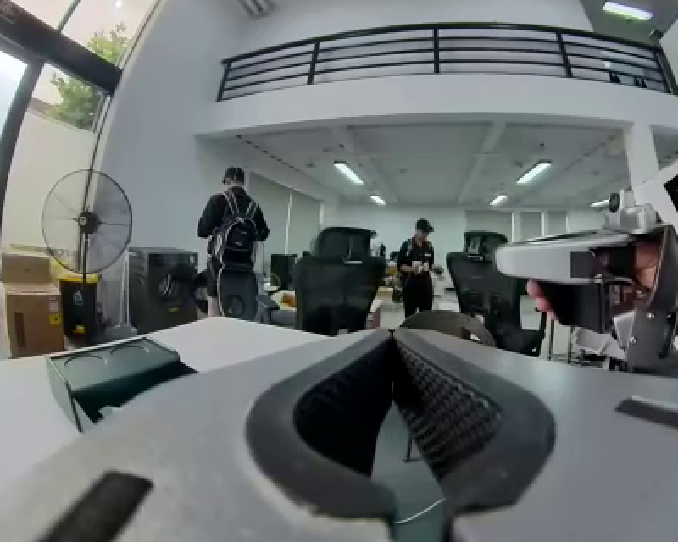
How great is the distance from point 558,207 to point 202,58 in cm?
852.0

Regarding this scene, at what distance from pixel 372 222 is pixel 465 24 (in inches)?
198.35

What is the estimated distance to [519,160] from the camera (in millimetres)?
3324

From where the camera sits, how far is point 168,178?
10.106ft

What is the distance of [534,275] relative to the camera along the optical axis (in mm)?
162

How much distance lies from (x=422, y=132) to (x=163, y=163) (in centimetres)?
357.1

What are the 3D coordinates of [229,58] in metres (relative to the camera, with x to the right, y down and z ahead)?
(-1.956, -3.252, 3.159)

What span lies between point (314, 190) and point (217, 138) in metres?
3.30

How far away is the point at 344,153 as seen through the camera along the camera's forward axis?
4231 millimetres

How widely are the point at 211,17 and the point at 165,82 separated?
1.46 metres

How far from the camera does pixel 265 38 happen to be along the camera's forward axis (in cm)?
304.3

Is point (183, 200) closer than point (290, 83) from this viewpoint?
No

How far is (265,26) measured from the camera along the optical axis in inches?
120.09

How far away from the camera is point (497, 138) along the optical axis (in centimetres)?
254.8

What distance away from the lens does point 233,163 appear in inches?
160.90

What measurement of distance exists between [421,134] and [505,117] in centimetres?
140.0

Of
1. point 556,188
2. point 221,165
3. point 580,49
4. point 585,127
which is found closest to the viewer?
point 580,49

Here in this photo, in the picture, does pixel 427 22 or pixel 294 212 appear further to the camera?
pixel 294 212

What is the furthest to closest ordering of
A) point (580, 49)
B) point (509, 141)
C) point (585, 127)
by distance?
point (509, 141)
point (585, 127)
point (580, 49)

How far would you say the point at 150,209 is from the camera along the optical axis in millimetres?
2931

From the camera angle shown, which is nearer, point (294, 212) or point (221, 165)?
point (221, 165)

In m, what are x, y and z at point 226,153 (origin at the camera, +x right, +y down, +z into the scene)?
(-1.949, -1.851, 3.893)

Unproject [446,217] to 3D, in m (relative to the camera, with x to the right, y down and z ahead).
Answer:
(2.702, -1.281, 5.974)
